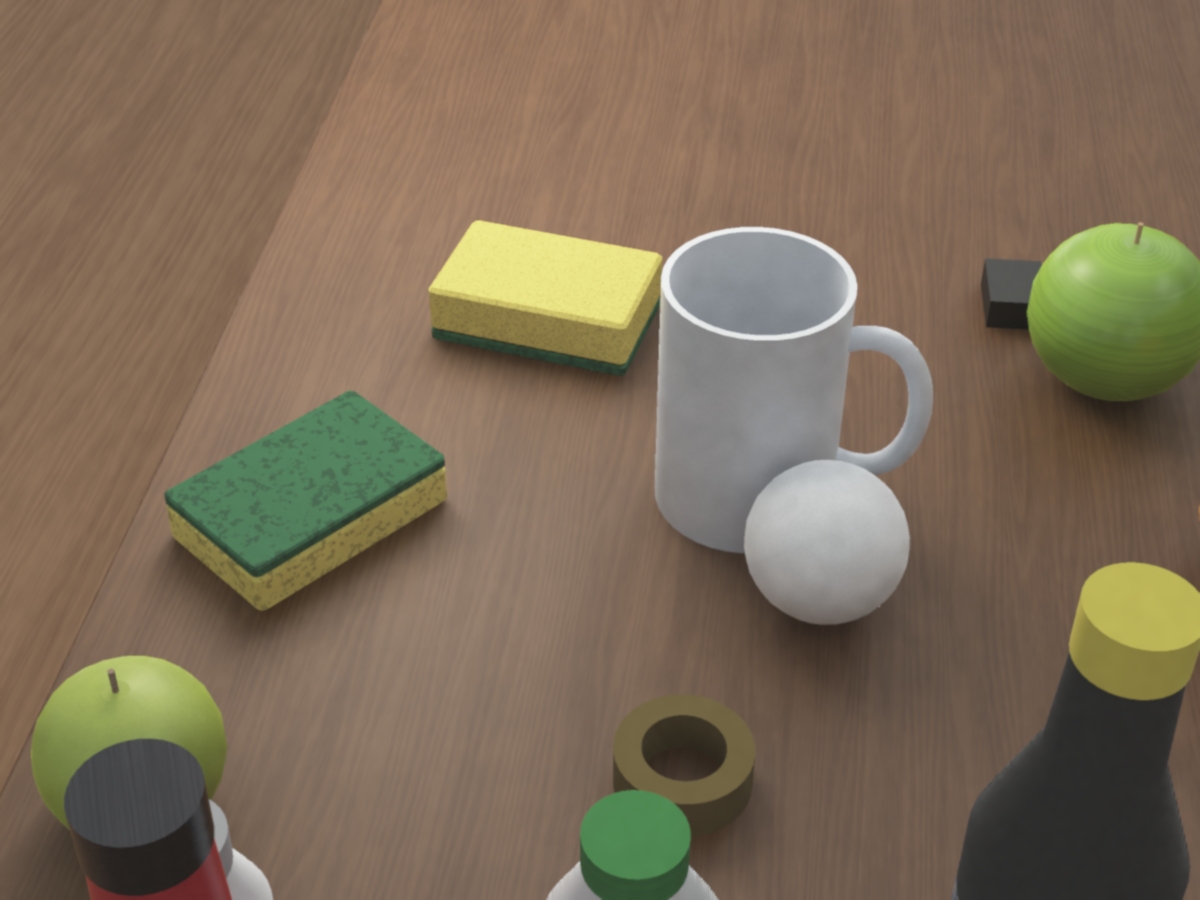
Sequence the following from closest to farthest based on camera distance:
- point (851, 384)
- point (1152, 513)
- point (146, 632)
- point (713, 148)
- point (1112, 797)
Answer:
point (1112, 797) < point (146, 632) < point (1152, 513) < point (851, 384) < point (713, 148)

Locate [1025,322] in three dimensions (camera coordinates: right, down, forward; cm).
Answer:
(21.1, -6.3, 91.3)

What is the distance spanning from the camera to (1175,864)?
0.49 metres

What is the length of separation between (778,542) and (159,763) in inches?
14.21

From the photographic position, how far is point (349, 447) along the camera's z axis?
80.4 centimetres

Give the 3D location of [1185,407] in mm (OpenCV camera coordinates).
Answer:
(276, -20, 870)

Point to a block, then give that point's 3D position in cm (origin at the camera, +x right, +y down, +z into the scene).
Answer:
(1007, 292), at (20.2, -7.8, 91.2)

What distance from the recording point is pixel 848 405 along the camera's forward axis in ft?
2.85

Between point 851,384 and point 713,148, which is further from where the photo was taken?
point 713,148

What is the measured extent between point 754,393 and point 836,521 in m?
0.06

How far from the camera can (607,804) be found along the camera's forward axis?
50.7cm

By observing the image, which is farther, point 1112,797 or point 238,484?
point 238,484

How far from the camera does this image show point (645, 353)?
2.951 ft

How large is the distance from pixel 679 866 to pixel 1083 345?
1.385 feet

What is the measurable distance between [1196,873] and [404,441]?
14.48 inches

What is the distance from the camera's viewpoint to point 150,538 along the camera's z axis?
2.617 ft

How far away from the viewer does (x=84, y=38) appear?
8.283 ft

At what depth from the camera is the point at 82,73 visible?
8.040 ft
